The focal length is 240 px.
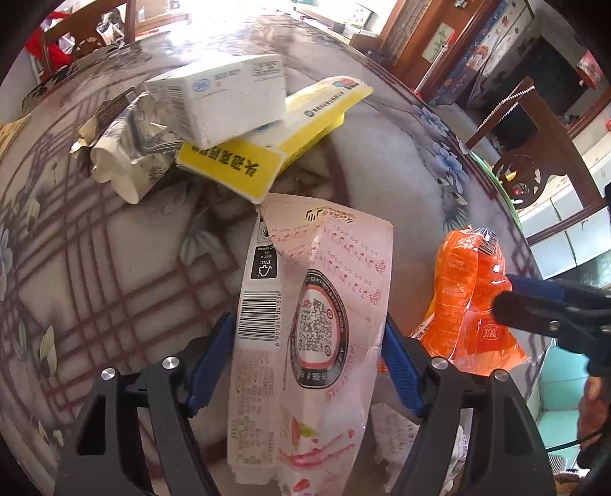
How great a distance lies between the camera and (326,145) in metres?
0.186

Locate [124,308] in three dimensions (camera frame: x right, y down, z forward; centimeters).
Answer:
(-11.1, 3.2, 11.0)

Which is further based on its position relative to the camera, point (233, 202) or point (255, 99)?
point (233, 202)

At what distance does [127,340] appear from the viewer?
10.4 centimetres

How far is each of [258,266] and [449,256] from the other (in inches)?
4.39

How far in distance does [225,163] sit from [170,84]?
52 millimetres

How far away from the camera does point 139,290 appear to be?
0.116 meters

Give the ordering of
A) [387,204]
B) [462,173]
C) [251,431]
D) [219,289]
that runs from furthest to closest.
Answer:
[462,173]
[387,204]
[219,289]
[251,431]

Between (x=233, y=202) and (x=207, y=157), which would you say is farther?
(x=233, y=202)

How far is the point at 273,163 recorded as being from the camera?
0.106 metres

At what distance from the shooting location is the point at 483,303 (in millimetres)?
115

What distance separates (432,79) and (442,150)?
211.2 centimetres

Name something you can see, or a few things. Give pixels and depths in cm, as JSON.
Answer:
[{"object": "round patterned table", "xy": [114, 244], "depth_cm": 11.9}, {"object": "crushed patterned carton", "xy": [129, 153], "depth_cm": 9.5}, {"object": "pink tissue wrapper", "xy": [313, 305], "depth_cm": 9.0}, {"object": "yellow box", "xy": [267, 145], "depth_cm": 10.5}, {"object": "white box", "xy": [225, 99], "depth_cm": 8.1}]

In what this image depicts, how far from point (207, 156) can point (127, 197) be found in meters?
0.068

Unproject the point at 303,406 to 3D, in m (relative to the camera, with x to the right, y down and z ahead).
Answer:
(-0.001, 0.056, 0.075)

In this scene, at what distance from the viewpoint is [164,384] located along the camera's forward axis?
0.059 m

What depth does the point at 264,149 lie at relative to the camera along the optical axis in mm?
105

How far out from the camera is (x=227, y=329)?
98 millimetres
